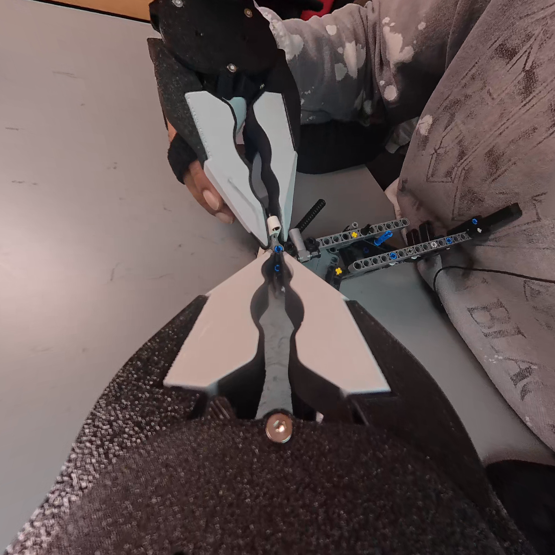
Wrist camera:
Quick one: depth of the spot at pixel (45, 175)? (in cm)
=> 20.7
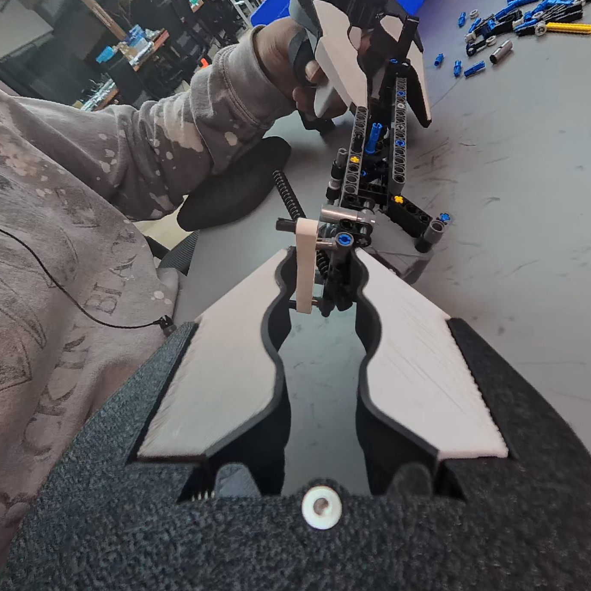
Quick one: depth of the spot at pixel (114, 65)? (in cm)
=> 294.0
